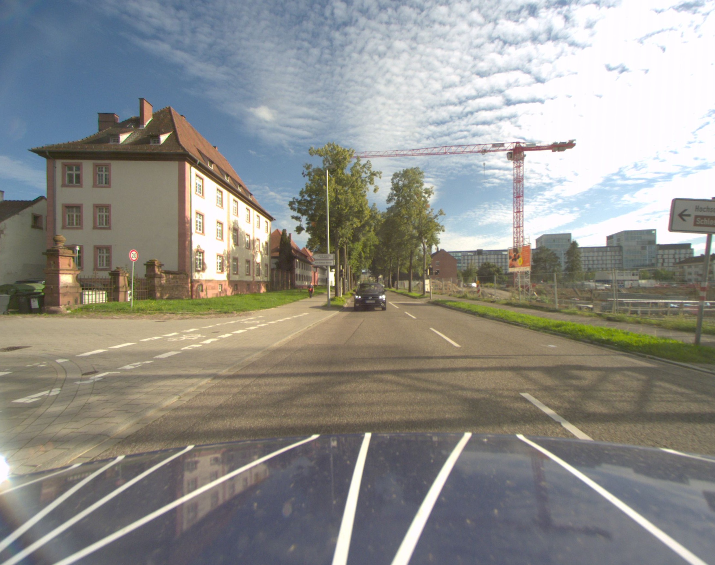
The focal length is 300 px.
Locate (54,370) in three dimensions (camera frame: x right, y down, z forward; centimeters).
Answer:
(-577, 168, 587)

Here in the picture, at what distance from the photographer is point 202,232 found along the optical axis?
2698cm

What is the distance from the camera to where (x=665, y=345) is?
21.8 feet

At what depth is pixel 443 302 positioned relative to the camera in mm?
22793

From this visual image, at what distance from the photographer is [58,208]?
24377 millimetres

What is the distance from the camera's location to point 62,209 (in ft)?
80.1

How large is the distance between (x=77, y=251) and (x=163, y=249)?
540cm

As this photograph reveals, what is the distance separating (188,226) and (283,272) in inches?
1423

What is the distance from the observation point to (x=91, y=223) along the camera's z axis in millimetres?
24375

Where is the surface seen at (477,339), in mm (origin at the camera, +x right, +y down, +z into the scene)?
(3527, 1680, 8506)

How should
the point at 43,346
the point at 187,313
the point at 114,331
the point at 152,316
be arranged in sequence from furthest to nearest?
1. the point at 187,313
2. the point at 152,316
3. the point at 114,331
4. the point at 43,346

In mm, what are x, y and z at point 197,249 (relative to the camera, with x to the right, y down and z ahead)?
(-13684, -2810, 25893)

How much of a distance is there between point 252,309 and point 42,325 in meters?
8.07

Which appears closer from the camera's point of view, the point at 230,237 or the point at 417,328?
the point at 417,328

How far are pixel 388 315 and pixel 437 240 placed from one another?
2454 centimetres

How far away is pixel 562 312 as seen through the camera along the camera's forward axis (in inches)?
561

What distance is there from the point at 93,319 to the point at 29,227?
71.7 ft

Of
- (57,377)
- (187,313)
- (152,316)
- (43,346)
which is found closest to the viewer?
(57,377)

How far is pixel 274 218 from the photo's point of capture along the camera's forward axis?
4657cm

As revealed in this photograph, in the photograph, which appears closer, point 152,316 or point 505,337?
point 505,337

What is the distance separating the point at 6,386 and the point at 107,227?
2493 cm

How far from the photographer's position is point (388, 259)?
203 feet

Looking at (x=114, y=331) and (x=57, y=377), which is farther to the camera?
(x=114, y=331)
